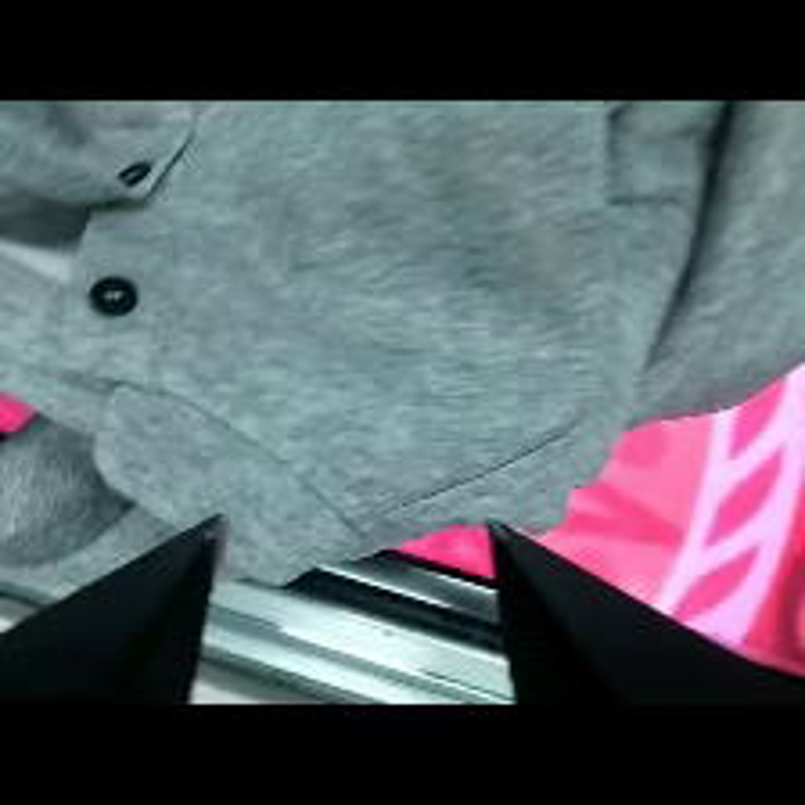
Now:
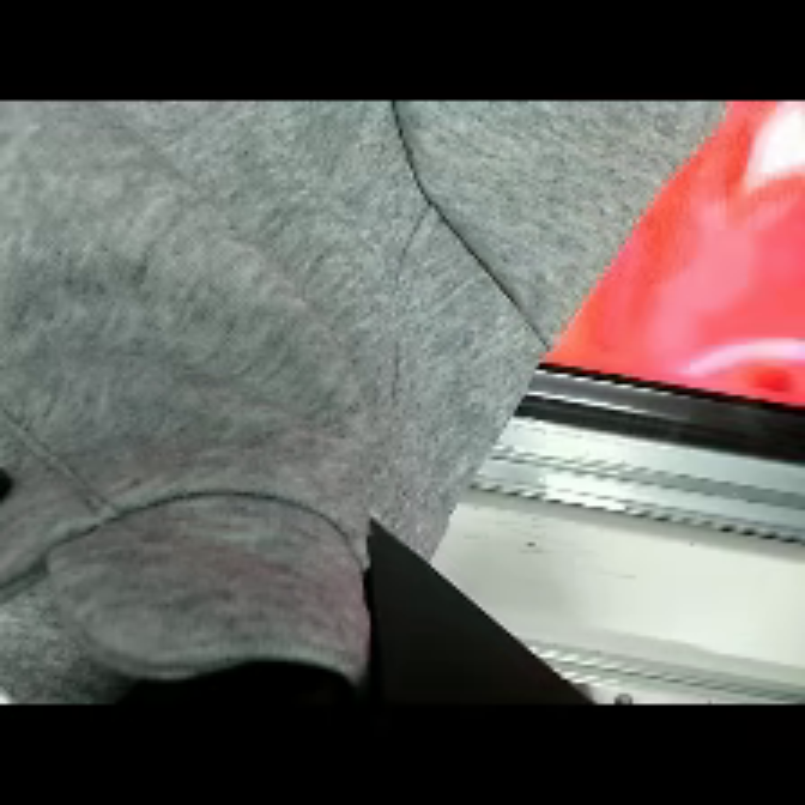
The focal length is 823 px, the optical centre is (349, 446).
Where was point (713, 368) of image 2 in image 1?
[716, 614]
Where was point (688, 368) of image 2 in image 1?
[688, 610]
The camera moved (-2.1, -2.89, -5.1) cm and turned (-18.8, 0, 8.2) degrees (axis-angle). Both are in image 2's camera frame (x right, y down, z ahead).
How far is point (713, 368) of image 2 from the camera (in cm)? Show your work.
Match in image 1: (716, 614)
Lens distortion: small
Without the rotation = (716, 614) rotated by (18.8, 0, -8.2) degrees = (716, 288)
Parallax in y = 288 - 368 = -80 px
Pixels from centre = 288 - 446 = -158 px
Depth = (focal length × move down - pixels from centre × move ahead) / parallax = (823 × (-2.89) - (-158) × (-5.1)) / (-80) = (-2378.47 - 805.8) / (-80) = -3184.27 / (-80) = 39.8 cm
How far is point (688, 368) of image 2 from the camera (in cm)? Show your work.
Match in image 1: (688, 610)
Lens distortion: small
Without the rotation = (688, 610) rotated by (18.8, 0, -8.2) degrees = (688, 288)
Parallax in y = 288 - 368 = -80 px
Pixels from centre = 288 - 446 = -158 px
Depth = (focal length × move down - pixels from centre × move ahead) / parallax = (823 × (-2.89) - (-158) × (-5.1)) / (-80) = (-2378.47 - 805.8) / (-80) = -3184.27 / (-80) = 39.8 cm
